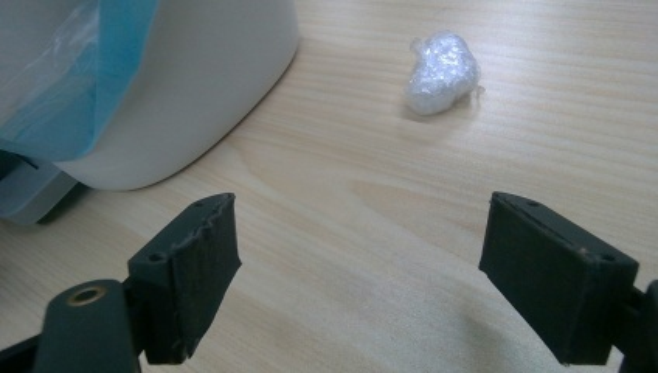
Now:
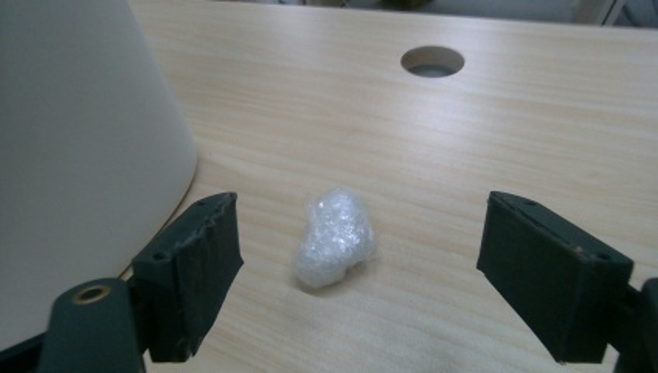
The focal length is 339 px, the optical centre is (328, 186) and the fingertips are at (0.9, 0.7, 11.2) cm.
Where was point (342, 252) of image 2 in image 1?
[453, 78]
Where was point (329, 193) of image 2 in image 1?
[438, 34]
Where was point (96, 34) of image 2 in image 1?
out of view
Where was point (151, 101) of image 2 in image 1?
out of view
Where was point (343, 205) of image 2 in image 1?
[452, 42]
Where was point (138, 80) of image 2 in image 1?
out of view
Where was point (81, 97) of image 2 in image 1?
out of view
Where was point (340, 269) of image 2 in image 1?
[450, 96]
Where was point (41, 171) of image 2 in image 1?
out of view
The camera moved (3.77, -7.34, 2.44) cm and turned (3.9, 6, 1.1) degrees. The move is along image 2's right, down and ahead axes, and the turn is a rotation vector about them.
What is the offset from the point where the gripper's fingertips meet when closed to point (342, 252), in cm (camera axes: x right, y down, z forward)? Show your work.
Same point in image 1: (453, 78)
Lens distortion: small
Corrected for the turn = (453, 78) rotated by (-3.9, -6, -1.1) degrees = (410, 104)
Shift in y = 104 − 252 = -148 px
Pixels from centre = 104 − 186 = -82 px
Depth = (focal length × move down − pixels from centre × move ahead) ÷ shift = (339 × (-7.34) − (-82) × 2.44) ÷ (-148) = (-2488.26 − (-200.08)) ÷ (-148) = -2288.18 ÷ (-148) = 15.5 cm
Right of the camera = (x − centre x) × depth ÷ focal length = (342 − 328) × 15.5 ÷ 339 = 0.6 cm
Down from the camera = (y − centre y) × depth ÷ focal length = (252 − 186) × 15.5 ÷ 339 = 3.0 cm
From the fingertips = (right, down, depth) − fingertips = (0.6, 3.0, 15.5) − (0.9, 0.7, 11.2) = (-0.3, 2.3, 4.3) cm
Between the fingers? no
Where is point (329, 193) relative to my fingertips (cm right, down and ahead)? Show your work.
Same point in image 1: (438, 34)
Lens distortion: small
Corrected for the turn = (438, 34) rotated by (-3.9, -6, -1.1) degrees = (395, 63)
Shift in y = 63 − 193 = -130 px
Pixels from centre = 63 − 186 = -123 px
Depth = (focal length × move down − pixels from centre × move ahead) ÷ shift = (339 × (-7.34) − (-123) × 2.44) ÷ (-130) = (-2488.26 − (-300.12)) ÷ (-130) = -2188.14 ÷ (-130) = 16.8 cm
Right of the camera = (x − centre x) × depth ÷ focal length = (329 − 328) × 16.8 ÷ 339 = 0.0 cm
Down from the camera = (y − centre y) × depth ÷ focal length = (193 − 186) × 16.8 ÷ 339 = 0.3 cm
From the fingertips = (right, down, depth) − fingertips = (0.0, 0.3, 16.8) − (0.9, 0.7, 11.2) = (-0.9, -0.4, 5.6) cm
Between the fingers? no
